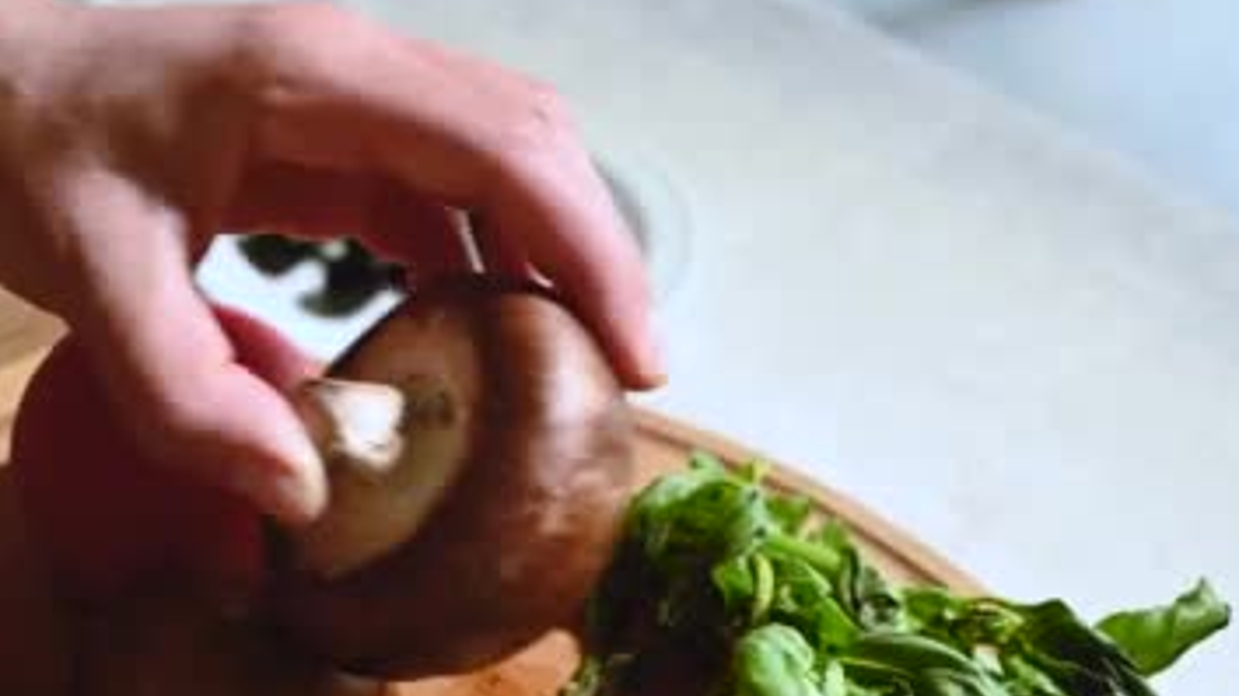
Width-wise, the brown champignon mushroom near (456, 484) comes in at 7.5 centimetres.
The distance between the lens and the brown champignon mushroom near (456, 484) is 49.4 centimetres.
